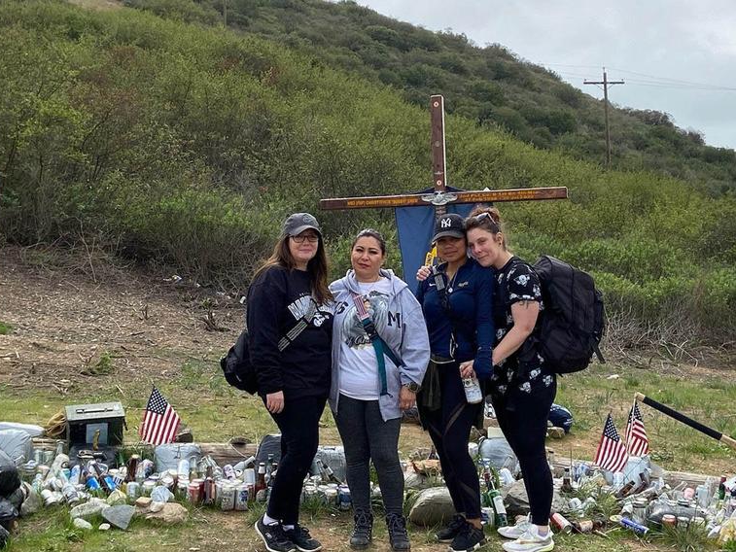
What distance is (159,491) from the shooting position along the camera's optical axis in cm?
504

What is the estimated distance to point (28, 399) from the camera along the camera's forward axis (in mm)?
8057

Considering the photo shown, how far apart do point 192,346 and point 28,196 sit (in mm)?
5347

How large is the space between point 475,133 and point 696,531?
25.1m

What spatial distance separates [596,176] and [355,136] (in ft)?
41.6

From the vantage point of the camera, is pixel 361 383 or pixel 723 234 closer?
pixel 361 383

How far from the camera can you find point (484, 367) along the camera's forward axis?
4.11m

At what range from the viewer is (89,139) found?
15.7 m

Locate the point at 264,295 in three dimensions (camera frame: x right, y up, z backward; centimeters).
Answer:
(-53, -10, -411)

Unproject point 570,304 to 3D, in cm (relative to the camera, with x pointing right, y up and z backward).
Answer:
(106, -15, -420)

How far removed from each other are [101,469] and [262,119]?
1692cm

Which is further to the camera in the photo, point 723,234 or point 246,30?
point 246,30

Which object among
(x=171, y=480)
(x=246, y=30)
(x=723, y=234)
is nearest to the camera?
(x=171, y=480)

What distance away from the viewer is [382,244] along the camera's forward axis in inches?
173

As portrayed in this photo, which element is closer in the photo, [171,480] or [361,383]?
[361,383]

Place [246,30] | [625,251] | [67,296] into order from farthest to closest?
[246,30]
[625,251]
[67,296]

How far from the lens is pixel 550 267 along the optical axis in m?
4.27

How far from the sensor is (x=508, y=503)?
202 inches

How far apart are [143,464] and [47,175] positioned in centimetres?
1078

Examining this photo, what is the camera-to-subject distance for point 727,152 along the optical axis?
5093cm

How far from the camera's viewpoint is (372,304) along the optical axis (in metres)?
4.29

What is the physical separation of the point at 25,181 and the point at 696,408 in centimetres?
1192

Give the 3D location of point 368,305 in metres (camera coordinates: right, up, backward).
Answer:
(0.01, -0.16, -4.29)
